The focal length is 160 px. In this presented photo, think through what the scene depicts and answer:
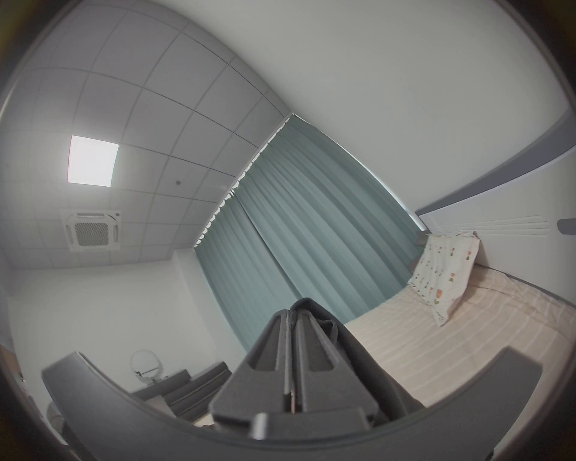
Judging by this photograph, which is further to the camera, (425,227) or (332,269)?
(332,269)

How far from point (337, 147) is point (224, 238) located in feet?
7.504

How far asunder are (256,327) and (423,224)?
2.657 metres

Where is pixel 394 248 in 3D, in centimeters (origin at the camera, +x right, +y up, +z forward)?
(111.7, -19.1, 142.0)

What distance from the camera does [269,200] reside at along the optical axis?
85.85 inches

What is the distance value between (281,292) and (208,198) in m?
1.920

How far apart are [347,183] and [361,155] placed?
40.0 centimetres

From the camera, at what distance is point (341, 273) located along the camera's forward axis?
1.679 metres

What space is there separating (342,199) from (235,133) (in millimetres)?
1618

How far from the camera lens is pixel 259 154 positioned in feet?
7.552

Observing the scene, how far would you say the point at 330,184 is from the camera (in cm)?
175.8

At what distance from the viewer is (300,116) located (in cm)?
188.1

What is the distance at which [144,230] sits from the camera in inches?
78.84

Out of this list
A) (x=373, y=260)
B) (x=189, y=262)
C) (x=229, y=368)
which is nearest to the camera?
(x=373, y=260)

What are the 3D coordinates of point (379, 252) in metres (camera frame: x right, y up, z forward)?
(0.969, -0.235, 1.494)

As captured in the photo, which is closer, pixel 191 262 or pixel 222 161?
pixel 222 161

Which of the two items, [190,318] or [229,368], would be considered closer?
[229,368]

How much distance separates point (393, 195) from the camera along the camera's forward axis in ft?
4.568

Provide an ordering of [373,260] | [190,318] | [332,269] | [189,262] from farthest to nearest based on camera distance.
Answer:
[189,262] > [190,318] > [332,269] > [373,260]

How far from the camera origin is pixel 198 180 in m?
2.038

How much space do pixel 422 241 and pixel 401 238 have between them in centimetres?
25.6

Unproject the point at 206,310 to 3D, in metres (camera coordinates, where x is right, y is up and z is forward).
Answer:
(-1.512, -1.489, 2.524)

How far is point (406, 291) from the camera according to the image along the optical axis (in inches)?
39.90
